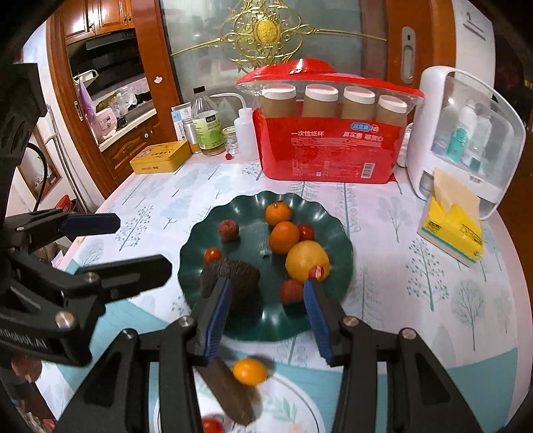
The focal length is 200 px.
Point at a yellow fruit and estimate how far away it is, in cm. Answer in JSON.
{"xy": [306, 254], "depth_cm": 23.2}
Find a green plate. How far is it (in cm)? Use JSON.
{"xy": [270, 320], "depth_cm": 22.5}
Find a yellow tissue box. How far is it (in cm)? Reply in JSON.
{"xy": [158, 158], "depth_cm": 47.1}
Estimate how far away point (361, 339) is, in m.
0.063
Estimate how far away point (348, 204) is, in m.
0.352
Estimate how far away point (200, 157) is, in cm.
53.4
